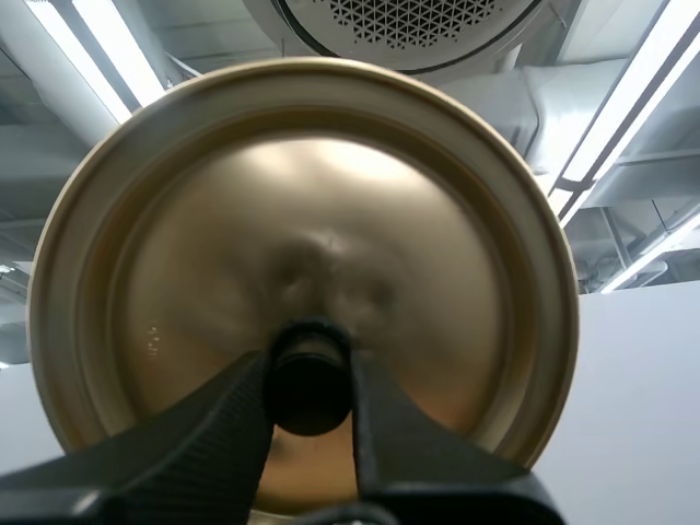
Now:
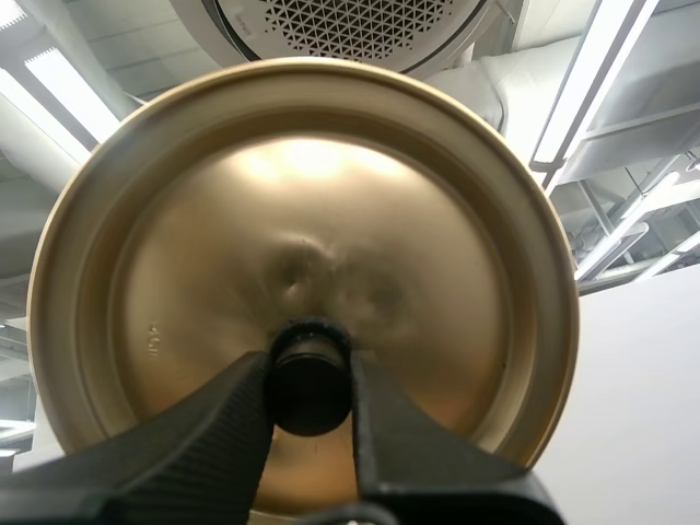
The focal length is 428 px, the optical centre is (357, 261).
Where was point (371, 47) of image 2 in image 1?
[416, 34]
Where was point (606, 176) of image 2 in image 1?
[631, 207]
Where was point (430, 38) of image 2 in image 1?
[476, 33]
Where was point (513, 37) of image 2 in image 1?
[560, 47]
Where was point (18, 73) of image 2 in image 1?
[66, 13]
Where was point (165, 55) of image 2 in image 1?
[210, 23]
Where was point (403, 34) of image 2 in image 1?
[450, 24]
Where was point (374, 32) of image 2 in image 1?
[422, 17]
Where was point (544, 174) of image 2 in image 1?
[570, 193]
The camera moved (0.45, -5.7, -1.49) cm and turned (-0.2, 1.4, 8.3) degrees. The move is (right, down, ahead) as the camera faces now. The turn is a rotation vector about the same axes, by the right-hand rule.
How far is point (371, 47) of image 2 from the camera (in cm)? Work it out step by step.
Same point in image 1: (416, 34)
Lens distortion: small
With the camera's turn undone = (416, 34) rotated by (0.2, -1.4, -8.3) degrees = (372, 27)
Shift in y = 27 − 47 = -20 px
Pixels from centre = 27 − 261 = -234 px
Depth = (focal length × move down − pixels from centre × move ahead) ÷ shift = (428 × (-5.7) − (-234) × (-1.49)) ÷ (-20) = (-2439.6 − 348.66) ÷ (-20) = -2788.26 ÷ (-20) = 139.4 cm
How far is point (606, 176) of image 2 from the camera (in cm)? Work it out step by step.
Same point in image 1: (631, 207)
Lens distortion: small
With the camera's turn undone = (631, 207) rotated by (0.2, -1.4, -8.3) degrees = (606, 169)
Shift in y = 169 − 176 = -7 px, too small to triangulate
Depth ≈ 415.4 cm
